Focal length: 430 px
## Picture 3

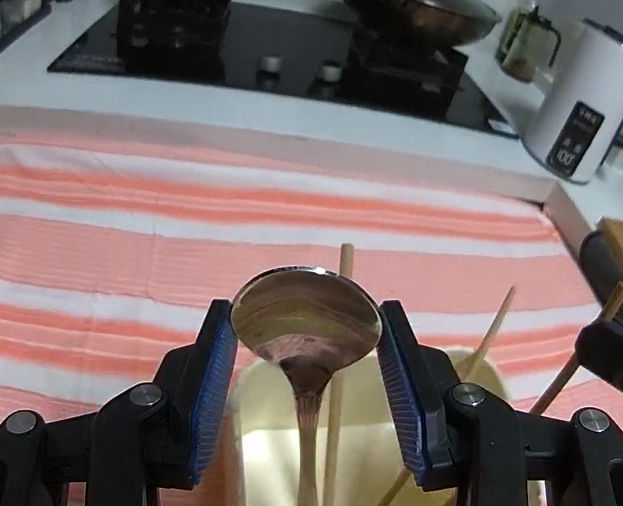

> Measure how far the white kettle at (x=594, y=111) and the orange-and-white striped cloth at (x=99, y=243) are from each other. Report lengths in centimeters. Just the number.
68.3
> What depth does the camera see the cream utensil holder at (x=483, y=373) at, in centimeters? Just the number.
25.6
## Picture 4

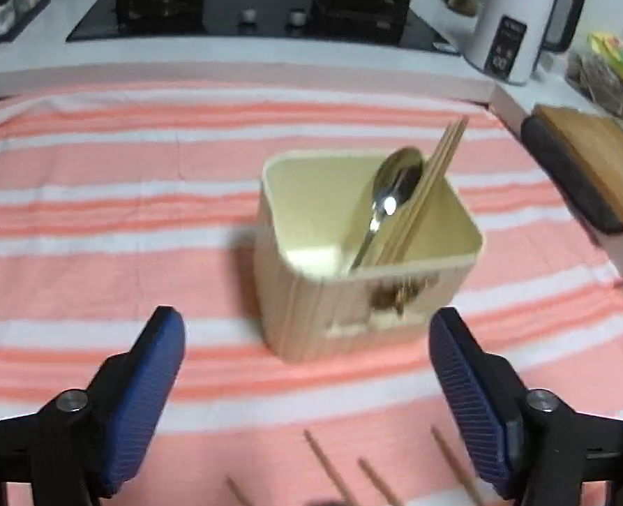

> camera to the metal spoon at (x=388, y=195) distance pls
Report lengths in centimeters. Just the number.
39.3
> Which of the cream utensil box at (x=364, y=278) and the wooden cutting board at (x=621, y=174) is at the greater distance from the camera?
wooden cutting board
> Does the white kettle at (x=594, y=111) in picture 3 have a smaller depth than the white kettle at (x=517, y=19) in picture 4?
yes
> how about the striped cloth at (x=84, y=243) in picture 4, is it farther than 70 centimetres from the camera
no
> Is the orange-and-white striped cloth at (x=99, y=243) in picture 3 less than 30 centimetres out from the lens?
no
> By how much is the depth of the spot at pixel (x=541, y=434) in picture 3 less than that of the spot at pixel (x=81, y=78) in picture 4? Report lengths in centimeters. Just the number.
48.9
